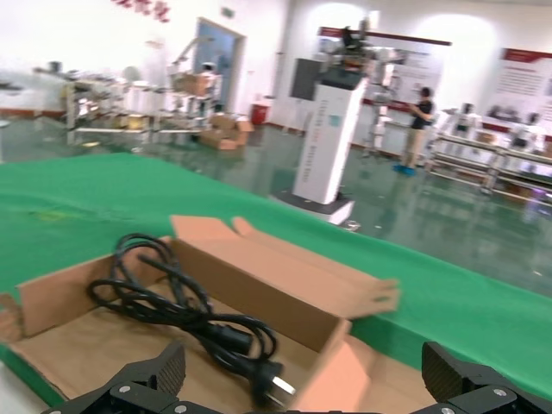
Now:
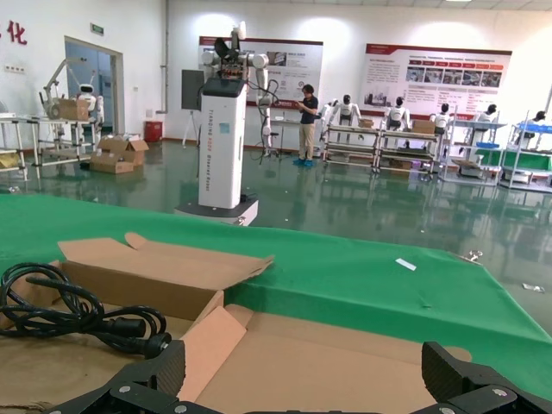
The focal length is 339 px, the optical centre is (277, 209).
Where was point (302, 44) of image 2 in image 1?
[427, 43]
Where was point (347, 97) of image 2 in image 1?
[468, 105]
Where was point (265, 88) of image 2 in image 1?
[384, 84]
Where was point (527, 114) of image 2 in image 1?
out of view
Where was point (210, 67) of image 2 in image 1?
[330, 57]
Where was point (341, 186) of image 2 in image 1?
[440, 202]
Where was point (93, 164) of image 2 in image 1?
[201, 137]
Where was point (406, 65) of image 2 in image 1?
[549, 78]
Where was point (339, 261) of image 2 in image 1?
[477, 306]
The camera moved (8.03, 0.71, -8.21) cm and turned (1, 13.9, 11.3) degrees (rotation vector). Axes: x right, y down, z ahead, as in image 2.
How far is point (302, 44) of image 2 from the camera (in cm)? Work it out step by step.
Match in image 1: (427, 43)
Lens distortion: small
With the camera's turn undone = (427, 43) rotated by (-1, -13.9, -11.3) degrees = (305, 44)
Parallax in x = 305 − 302 = 3 px, too small to triangulate
Depth by eye ≈ 619.4 cm
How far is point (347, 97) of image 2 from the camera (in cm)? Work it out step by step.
Match in image 1: (468, 105)
Lens distortion: small
With the camera's turn undone = (468, 105) rotated by (-1, -13.9, -11.3) degrees = (350, 96)
Parallax in x = 350 − 347 = 3 px, too small to triangulate
Depth by eye ≈ 614.8 cm
